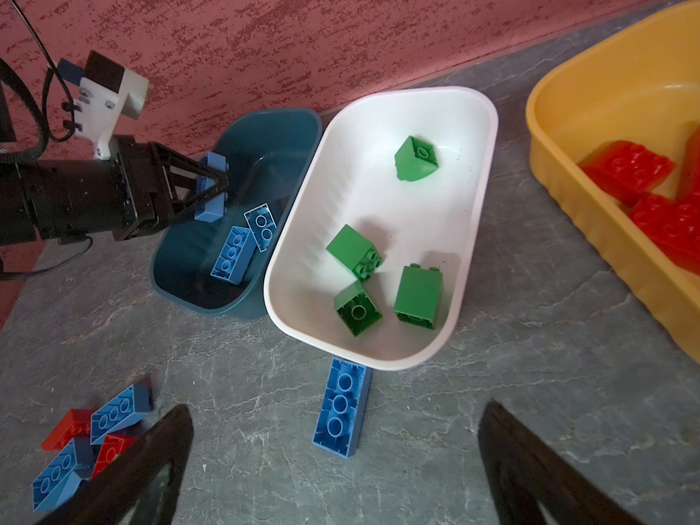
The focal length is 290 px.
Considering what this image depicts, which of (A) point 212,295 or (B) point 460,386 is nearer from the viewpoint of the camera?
(B) point 460,386

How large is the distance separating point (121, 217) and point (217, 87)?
28.3 centimetres

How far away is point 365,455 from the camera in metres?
0.244

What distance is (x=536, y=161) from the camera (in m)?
0.260

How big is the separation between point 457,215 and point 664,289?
0.146 metres

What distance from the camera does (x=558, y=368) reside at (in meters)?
0.226

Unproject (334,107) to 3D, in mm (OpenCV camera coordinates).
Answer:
(-26, -227, 455)

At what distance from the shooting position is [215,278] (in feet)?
1.206

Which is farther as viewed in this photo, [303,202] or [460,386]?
[303,202]

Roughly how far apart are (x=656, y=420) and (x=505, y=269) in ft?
0.400

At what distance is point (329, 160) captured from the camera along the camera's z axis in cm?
31.5

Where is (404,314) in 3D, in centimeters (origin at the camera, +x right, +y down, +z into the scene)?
(4.7, 4.2, 26.1)

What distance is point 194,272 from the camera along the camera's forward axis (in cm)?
37.0

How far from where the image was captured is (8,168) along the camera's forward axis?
190mm

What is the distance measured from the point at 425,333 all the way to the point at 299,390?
127 mm

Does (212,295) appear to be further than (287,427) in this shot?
Yes

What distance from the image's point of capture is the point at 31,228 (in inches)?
7.71
